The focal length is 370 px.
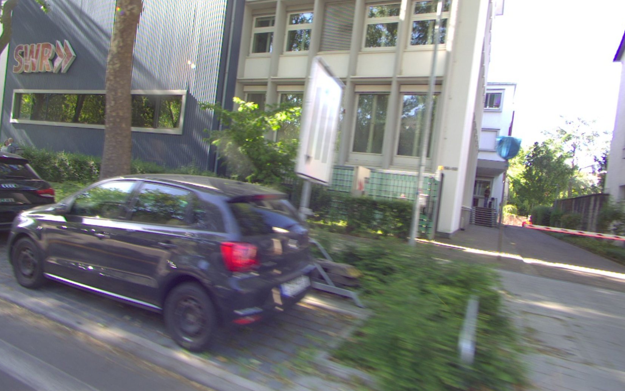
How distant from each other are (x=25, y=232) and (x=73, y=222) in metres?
0.75

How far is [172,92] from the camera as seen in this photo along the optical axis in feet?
55.9

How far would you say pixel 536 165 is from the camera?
46458mm

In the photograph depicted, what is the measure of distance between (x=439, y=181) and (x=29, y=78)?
934 inches

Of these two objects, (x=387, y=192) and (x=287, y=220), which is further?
(x=387, y=192)

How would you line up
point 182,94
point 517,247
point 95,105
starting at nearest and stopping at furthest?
point 517,247, point 182,94, point 95,105

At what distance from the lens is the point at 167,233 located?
3.38m

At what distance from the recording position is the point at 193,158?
16404 mm

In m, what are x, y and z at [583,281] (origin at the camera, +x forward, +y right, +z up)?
(8.55, 6.30, -1.93)

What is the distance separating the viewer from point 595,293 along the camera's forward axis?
7297 mm

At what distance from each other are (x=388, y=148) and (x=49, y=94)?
19.5m

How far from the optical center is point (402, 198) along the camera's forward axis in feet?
40.2

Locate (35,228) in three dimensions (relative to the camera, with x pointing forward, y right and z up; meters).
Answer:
(4.16, -3.07, -0.35)

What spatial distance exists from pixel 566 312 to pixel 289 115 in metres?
9.34

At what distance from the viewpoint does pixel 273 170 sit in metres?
12.3

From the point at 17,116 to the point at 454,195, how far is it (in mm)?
25207

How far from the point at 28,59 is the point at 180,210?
25.1m

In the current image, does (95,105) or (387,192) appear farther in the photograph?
(95,105)

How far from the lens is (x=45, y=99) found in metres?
21.2

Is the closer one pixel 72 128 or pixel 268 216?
pixel 268 216

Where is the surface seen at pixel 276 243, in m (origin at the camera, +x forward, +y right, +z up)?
(3.37, -0.33, -0.42)

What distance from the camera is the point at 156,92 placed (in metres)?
17.4

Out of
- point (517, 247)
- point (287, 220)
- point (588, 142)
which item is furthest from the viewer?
point (588, 142)
